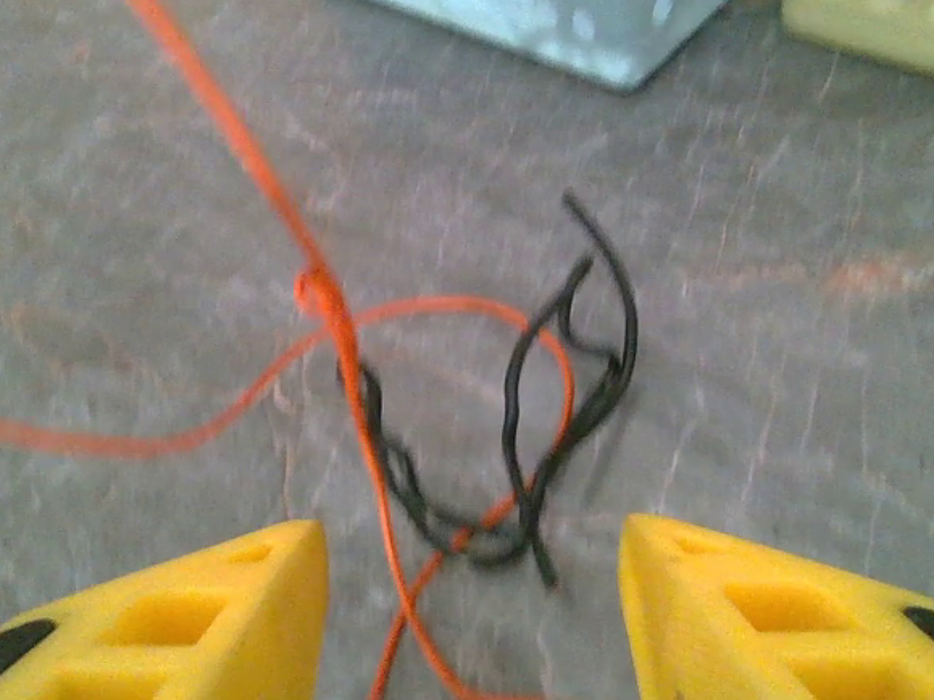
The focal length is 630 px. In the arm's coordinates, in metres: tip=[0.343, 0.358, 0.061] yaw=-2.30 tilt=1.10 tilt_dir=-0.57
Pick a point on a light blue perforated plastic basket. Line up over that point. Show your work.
Light blue perforated plastic basket: pixel (599, 2)
Where the gripper would land: (530, 599)
Gap right in the image ≈ 0.035 m
Gap up in the image ≈ 0.139 m
Image right, in the arm's axes = (cos(yaw), sin(yaw)) = (cos(-2.30), sin(-2.30)) = (-0.666, -0.746)
Image up, in the arm's axes = (-sin(yaw), cos(yaw)) = (0.746, -0.666)
Move = gap right × image right + gap up × image up = 0.035 × (-0.666, -0.746) + 0.139 × (0.746, -0.666) = (0.080, -0.119) m
Target = tip + move = (0.343, 0.358) + (0.080, -0.119) = (0.423, 0.239) m
Length of the move = √(0.080² + (-0.119)²) = 0.143 m
Already lined up (within 0.02 m)? 0.143 ≥ 0.02, so no
